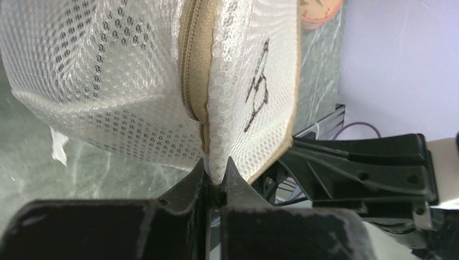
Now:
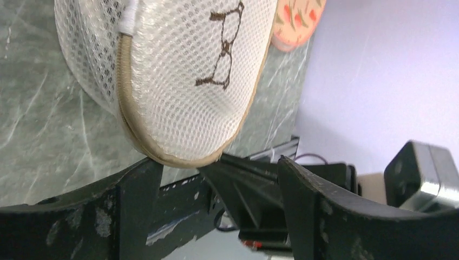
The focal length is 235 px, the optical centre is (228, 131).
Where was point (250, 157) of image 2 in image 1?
[296, 135]
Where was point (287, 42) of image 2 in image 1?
[315, 20]
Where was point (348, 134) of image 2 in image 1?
[399, 94]
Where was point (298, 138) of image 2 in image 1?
[344, 105]
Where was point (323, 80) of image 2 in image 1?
[364, 41]
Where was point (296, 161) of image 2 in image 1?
[344, 129]
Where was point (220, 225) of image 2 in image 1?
[275, 202]
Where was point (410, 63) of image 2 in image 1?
out of view
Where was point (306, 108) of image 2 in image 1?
[348, 74]
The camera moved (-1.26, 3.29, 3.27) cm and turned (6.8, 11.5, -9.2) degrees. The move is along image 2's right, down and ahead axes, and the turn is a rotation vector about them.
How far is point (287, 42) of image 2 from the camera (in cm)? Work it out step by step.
Match in image 1: (315, 20)
Lens distortion: small
With the camera's turn undone = (315, 20) rotated by (-6.8, -11.5, 9.2) degrees = (275, 67)
Shift in y = 67 - 42 = 25 px
Pixels from centre = 67 - 131 = -64 px
Depth = (focal length * move down - pixels from centre * move ahead) / shift = (235 * 3.29 - (-64) * 3.27) / 25 = (773.15 - (-209.28)) / 25 = 982.43 / 25 = 39.3 cm
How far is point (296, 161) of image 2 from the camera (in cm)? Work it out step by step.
Match in image 1: (344, 129)
Lens distortion: small
With the camera's turn undone = (344, 129) rotated by (-6.8, -11.5, 9.2) degrees = (288, 170)
Shift in y = 170 - 161 = 9 px, too small to triangulate
Depth: about 69.4 cm
